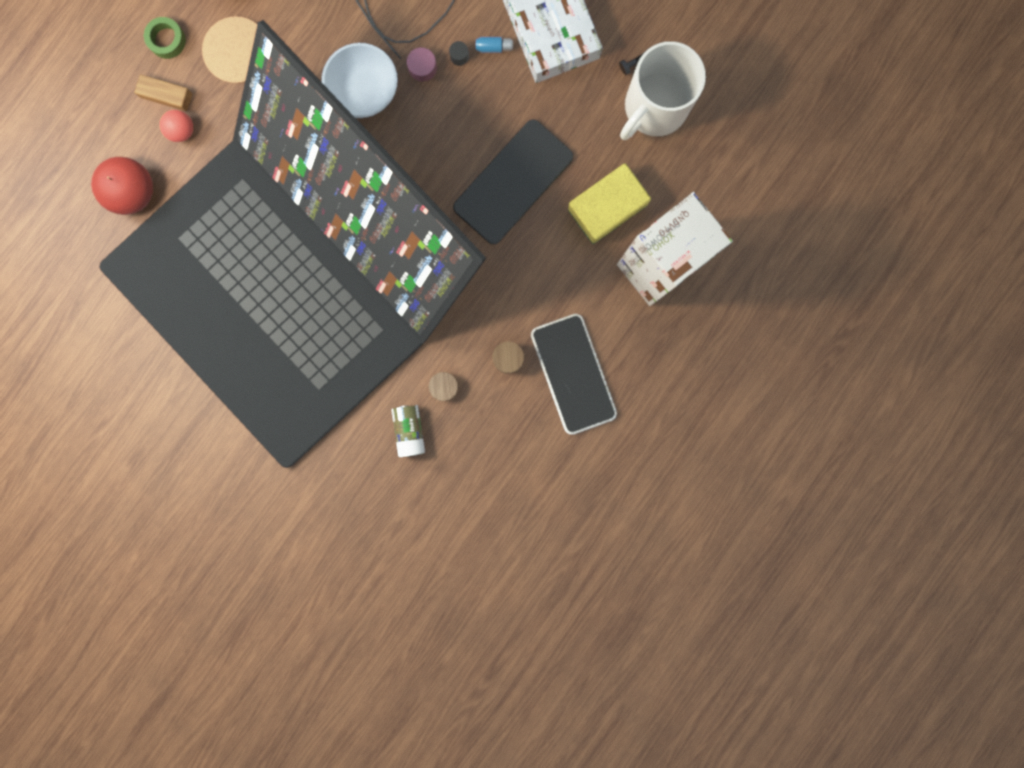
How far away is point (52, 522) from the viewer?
1238mm

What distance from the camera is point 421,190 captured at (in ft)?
3.446

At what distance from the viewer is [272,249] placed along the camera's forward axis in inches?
48.60

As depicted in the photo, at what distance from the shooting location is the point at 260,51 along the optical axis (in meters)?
1.082

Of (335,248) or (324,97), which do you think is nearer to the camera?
(324,97)

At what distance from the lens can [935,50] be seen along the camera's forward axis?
1.254m

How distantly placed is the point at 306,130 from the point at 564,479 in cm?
52.7

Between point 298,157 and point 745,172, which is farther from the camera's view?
point 745,172

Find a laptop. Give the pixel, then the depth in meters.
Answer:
(294, 260), 1.234 meters

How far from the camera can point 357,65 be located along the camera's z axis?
124.8 cm

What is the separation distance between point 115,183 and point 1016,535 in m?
1.208

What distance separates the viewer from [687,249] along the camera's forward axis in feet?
3.424

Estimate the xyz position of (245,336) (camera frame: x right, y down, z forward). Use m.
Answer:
(-0.338, -0.060, 1.232)

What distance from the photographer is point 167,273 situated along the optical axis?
48.61 inches

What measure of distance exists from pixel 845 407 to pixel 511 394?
1.401 feet

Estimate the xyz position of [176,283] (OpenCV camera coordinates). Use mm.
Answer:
(-426, -128, 1234)

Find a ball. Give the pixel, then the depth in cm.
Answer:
(176,125), 121.3 cm

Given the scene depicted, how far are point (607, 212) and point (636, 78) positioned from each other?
162mm
